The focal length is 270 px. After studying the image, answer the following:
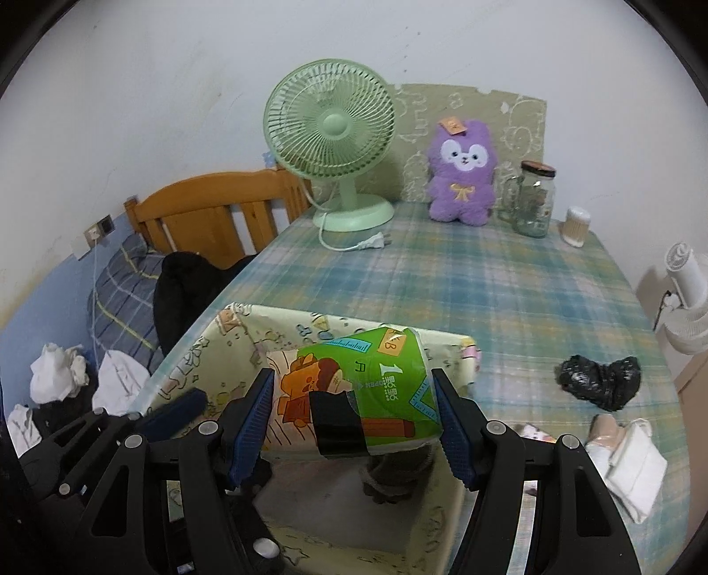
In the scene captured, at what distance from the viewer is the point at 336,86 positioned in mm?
308

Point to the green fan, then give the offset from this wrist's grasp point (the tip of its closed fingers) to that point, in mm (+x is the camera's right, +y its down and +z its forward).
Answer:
[329,128], offset (-34, -296, 214)

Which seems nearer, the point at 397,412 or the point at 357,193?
the point at 397,412

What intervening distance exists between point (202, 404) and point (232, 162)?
730mm

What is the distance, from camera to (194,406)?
0.127 meters

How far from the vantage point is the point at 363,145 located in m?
0.379

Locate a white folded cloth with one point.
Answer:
(632, 469)

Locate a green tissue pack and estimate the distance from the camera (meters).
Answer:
(354, 394), 0.099 meters

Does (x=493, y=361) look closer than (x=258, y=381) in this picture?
No

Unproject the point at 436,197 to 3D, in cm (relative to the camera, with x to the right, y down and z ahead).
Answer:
(16.2, -20.5, 47.9)

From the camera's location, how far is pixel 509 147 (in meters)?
0.432

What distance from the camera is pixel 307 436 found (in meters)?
0.090

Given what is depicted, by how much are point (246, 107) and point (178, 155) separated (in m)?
0.335

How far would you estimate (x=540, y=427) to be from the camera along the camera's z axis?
186mm

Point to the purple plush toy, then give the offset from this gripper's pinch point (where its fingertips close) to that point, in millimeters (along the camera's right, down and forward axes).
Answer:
[462,173], offset (201, -277, 299)

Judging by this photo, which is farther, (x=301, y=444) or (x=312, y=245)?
(x=312, y=245)

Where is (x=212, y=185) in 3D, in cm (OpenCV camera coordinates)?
(-42.1, -36.0, 68.8)

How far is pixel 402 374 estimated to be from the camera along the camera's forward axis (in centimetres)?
10.3

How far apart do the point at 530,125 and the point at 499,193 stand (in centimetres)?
17.9

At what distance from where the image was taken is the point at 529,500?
0.138m

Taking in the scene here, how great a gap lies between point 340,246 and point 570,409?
41.2 centimetres
